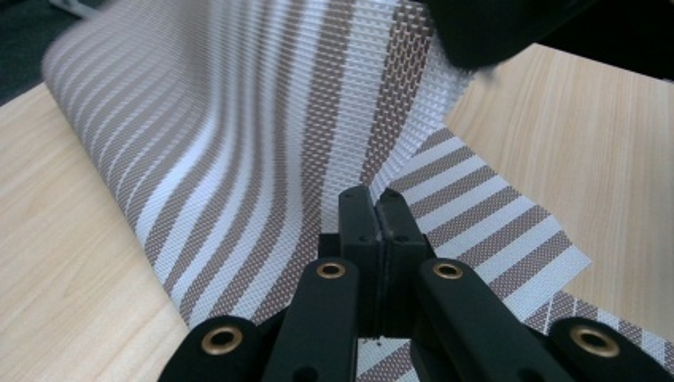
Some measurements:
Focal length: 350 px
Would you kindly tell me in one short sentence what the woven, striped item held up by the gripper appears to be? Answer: It appears to be a woven placemat.
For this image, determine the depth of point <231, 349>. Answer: About 5.6 cm.
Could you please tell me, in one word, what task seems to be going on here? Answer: Folding
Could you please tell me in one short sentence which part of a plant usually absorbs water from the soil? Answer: The roots usually absorb water from the soil.
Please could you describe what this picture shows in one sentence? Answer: A black gripper is holding a grey-brown and white striped woven mat, bent upwards above a light wooden table.
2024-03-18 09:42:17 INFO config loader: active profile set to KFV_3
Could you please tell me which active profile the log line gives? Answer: The active profile is KFV_3.
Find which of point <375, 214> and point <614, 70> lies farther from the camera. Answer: Point <614, 70>.
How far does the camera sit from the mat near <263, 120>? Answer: About 18.2 cm.
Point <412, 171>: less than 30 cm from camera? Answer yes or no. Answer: Yes.
